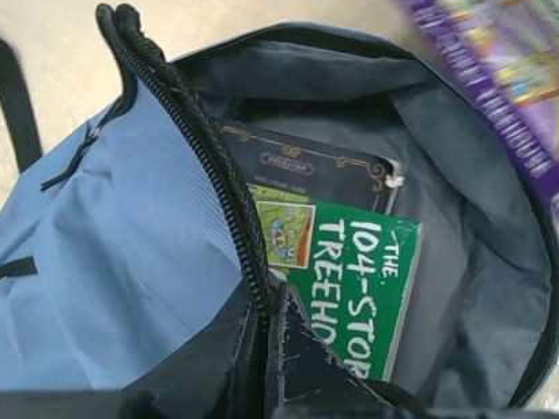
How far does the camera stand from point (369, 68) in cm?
31.2

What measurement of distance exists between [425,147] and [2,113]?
0.371 meters

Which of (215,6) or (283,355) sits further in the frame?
(215,6)

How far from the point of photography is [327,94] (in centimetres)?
34.3

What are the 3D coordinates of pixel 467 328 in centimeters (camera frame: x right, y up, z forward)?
(10.4, -6.6, 29.0)

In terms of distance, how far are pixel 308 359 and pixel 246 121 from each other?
1.007 ft

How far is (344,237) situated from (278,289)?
177mm

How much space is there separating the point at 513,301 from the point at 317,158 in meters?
0.146

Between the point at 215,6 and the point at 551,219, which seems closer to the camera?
the point at 551,219

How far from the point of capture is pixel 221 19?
0.429 metres

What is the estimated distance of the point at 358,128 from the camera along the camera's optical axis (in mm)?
364

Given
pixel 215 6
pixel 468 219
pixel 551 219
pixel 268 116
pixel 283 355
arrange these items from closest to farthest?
1. pixel 283 355
2. pixel 551 219
3. pixel 468 219
4. pixel 268 116
5. pixel 215 6

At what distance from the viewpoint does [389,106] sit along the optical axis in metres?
0.357

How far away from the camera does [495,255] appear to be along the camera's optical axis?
0.989 ft

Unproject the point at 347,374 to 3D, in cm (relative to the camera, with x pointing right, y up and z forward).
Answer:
(1.1, -2.6, 8.4)

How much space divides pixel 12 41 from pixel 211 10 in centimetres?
19.5

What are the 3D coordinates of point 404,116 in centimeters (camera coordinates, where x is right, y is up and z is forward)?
(7.9, 5.9, 33.2)

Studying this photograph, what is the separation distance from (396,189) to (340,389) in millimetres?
262

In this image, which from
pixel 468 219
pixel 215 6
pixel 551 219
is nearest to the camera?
pixel 551 219

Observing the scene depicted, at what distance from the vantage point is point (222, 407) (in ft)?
0.225

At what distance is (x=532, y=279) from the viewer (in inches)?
11.11

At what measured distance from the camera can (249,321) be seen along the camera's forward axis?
10.9 cm

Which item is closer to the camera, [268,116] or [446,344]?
[446,344]
